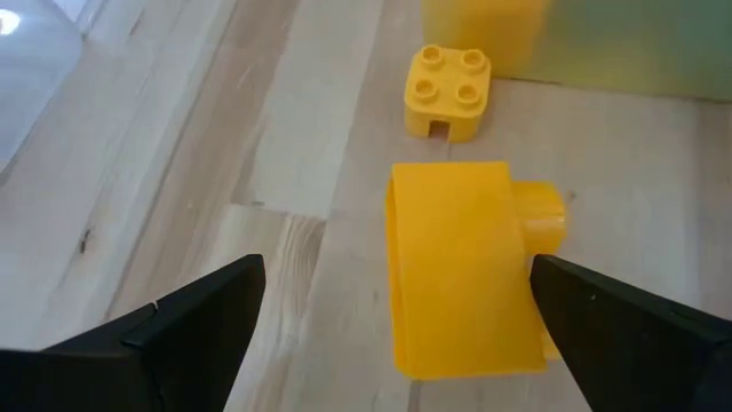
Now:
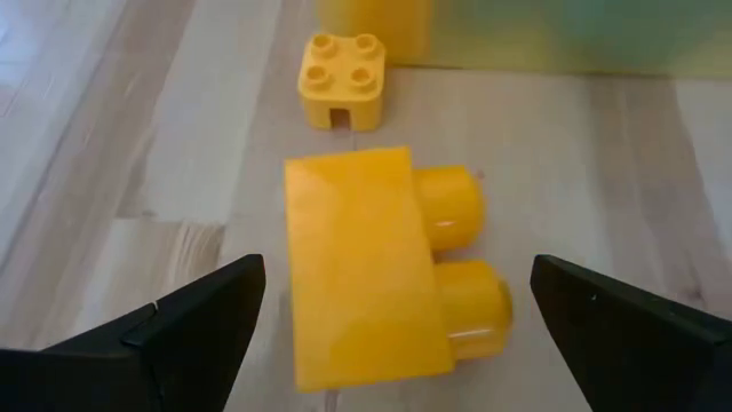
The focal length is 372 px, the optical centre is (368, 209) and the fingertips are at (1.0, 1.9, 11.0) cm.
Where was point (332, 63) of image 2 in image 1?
[439, 76]
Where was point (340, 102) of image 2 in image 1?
[443, 116]
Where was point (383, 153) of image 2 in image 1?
[483, 167]
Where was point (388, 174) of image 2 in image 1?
[486, 186]
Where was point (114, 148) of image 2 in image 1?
[228, 137]
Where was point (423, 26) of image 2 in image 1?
[532, 43]
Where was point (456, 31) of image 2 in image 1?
[566, 49]
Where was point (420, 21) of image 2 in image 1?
[530, 38]
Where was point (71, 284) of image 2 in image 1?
[193, 260]
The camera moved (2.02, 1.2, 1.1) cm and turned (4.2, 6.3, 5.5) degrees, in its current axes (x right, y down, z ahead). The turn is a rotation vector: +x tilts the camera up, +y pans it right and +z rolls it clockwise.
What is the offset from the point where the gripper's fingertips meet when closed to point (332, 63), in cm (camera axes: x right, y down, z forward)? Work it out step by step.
Match in image 1: (439, 76)
Lens distortion: small
Corrected for the turn = (439, 76) rotated by (-4.2, -6.3, -5.5) degrees = (385, 103)
Disparity in x = 385 − 332 = 53 px
Pixels from centre = 385 − 368 = 17 px
Depth = (focal length × move right − pixels from centre × move ahead) ÷ disparity = (372 × 2.02 − 17 × 1.1) ÷ 53 = (751.44 − 18.7) ÷ 53 = 732.74 ÷ 53 = 13.8 cm
Right of the camera = (x − centre x) × depth ÷ focal length = (332 − 368) × 13.8 ÷ 372 = -1.3 cm
Down from the camera = (y − centre y) × depth ÷ focal length = (63 − 209) × 13.8 ÷ 372 = -5.4 cm
Offset = (right, down, depth) − fingertips = (-1.3, -5.4, 13.8) − (1.0, 1.9, 11.0) = (-2.3, -7.3, 2.8) cm
If I closed now, would that point be between the fingertips? no
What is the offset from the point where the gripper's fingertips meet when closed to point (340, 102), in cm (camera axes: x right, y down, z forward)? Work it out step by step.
Match in image 1: (443, 116)
Lens distortion: small
Corrected for the turn = (443, 116) rotated by (-4.2, -6.3, -5.5) degrees = (393, 141)
Disparity in x = 393 − 340 = 53 px
Pixels from centre = 393 − 368 = 25 px
Depth = (focal length × move right − pixels from centre × move ahead) ÷ disparity = (372 × 2.02 − 25 × 1.1) ÷ 53 = (751.44 − 27.5) ÷ 53 = 723.94 ÷ 53 = 13.7 cm
Right of the camera = (x − centre x) × depth ÷ focal length = (340 − 368) × 13.7 ÷ 372 = -1.0 cm
Down from the camera = (y − centre y) × depth ÷ focal length = (102 − 209) × 13.7 ÷ 372 = -3.9 cm
Offset = (right, down, depth) − fingertips = (-1.0, -3.9, 13.7) − (1.0, 1.9, 11.0) = (-2.0, -5.8, 2.7) cm
If I closed now, would that point be between the fingertips? no
